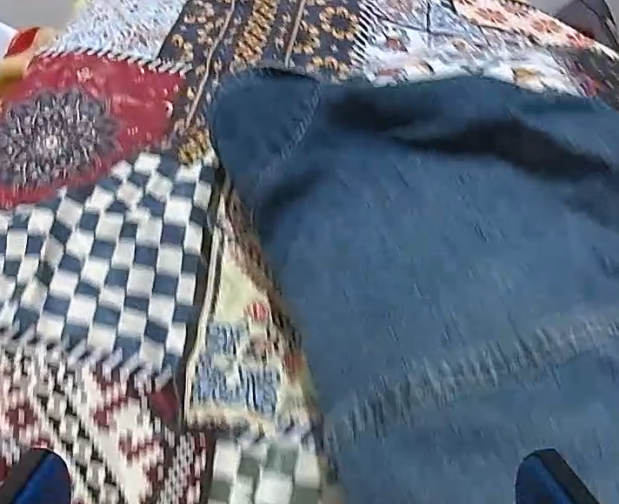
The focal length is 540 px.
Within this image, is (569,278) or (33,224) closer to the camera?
(569,278)

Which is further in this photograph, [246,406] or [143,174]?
[143,174]

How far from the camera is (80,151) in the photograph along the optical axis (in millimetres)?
402

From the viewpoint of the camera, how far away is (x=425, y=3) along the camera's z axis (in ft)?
1.858

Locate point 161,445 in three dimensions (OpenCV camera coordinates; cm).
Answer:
(-7.7, 9.9, 25.6)

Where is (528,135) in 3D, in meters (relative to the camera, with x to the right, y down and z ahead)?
(0.092, -0.051, 0.210)

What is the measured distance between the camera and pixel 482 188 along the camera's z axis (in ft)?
0.713

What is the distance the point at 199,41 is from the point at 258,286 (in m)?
0.298

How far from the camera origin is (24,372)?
0.822ft

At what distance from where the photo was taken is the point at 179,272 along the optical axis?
30.2 cm

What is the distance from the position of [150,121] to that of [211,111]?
0.532 ft

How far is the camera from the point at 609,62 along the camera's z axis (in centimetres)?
51.1

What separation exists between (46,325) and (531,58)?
45.0 centimetres

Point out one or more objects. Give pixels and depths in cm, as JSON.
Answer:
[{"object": "patchwork bedspread", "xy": [83, 299], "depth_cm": 27.8}, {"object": "blue denim garment", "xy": [543, 299], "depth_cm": 18.1}]

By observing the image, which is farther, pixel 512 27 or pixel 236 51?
pixel 512 27

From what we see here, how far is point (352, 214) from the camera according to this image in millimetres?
226

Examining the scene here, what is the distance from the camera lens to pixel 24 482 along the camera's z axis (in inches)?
3.31
